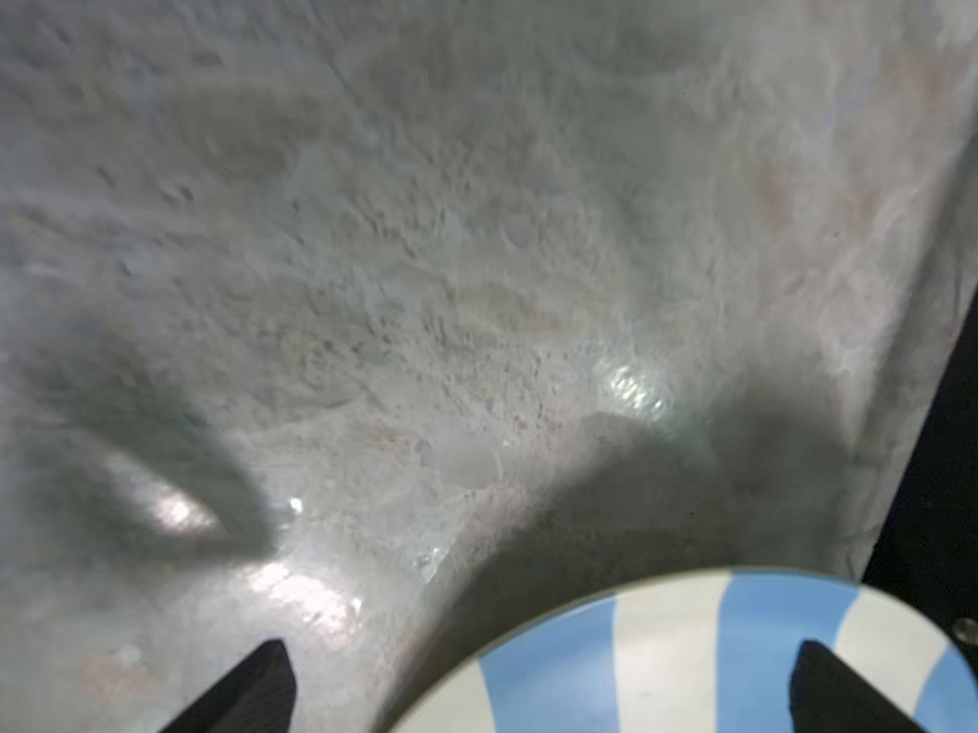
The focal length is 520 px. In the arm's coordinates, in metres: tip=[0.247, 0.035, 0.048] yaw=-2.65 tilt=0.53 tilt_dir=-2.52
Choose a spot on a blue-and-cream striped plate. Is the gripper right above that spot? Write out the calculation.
Blue-and-cream striped plate: pixel (620, 713)
Where the gripper would land: (461, 525)
Offset right in the picture ~ 0.035 m
Offset up in the picture ~ -0.060 m
Picture right, in the arm's axes = (cos(yaw), sin(yaw)) = (cos(-2.65), sin(-2.65)) = (-0.882, -0.472)
Picture up, in the arm's axes = (-sin(yaw), cos(yaw)) = (0.472, -0.882)
Move = offset right * picture right + offset up * picture up = 0.035 * (-0.882, -0.472) + (-0.060) * (0.472, -0.882) = (-0.059, 0.036) m
Target = tip + move = (0.247, 0.035) + (-0.059, 0.036) = (0.188, 0.071) m
Length of the move = sqrt((-0.059)**2 + 0.036**2) = 0.069 m
Lined up (within 0.02 m)? 0.069 >= 0.02, so no
